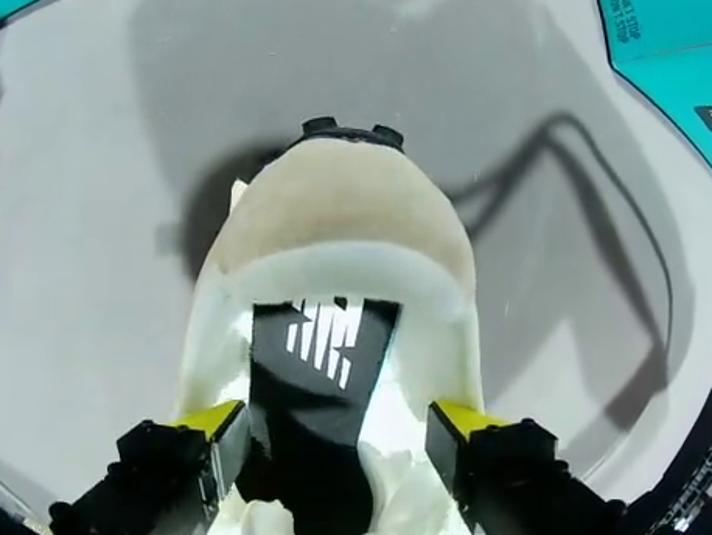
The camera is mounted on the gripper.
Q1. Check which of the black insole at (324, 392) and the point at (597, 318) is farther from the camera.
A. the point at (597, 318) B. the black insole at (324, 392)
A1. A.

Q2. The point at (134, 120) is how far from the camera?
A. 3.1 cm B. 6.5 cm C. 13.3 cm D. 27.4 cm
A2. C.

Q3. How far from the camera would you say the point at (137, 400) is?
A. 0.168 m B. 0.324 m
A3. A.

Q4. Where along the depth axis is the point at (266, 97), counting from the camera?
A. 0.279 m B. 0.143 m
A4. B.

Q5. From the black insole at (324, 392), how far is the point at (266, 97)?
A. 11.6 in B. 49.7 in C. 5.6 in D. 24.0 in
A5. C.

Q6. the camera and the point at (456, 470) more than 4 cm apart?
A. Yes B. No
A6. A.

